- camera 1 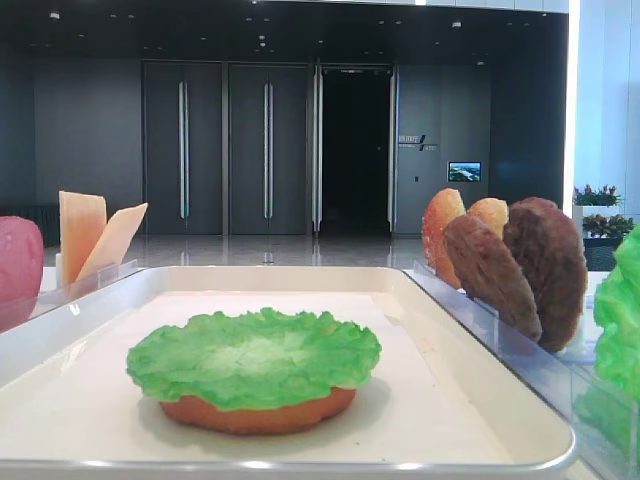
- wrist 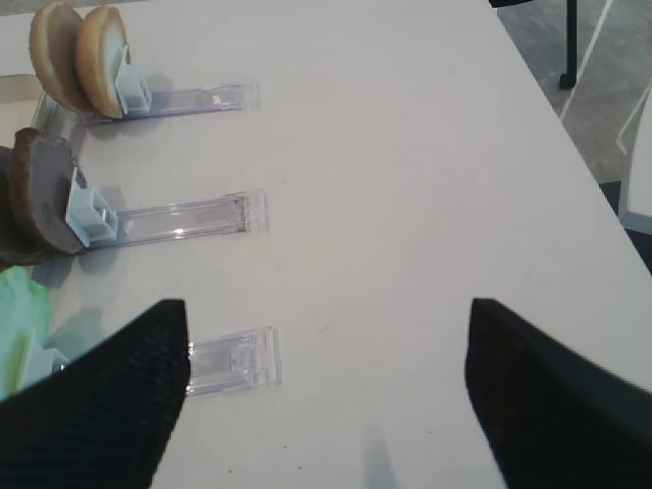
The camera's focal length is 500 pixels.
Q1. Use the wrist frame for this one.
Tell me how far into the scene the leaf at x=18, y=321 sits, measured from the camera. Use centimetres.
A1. Measured from the camera, the leaf at x=18, y=321 is 26.8 centimetres away.

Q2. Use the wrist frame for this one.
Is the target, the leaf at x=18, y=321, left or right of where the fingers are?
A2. In the photo, the leaf at x=18, y=321 is found to the left of the gripper.

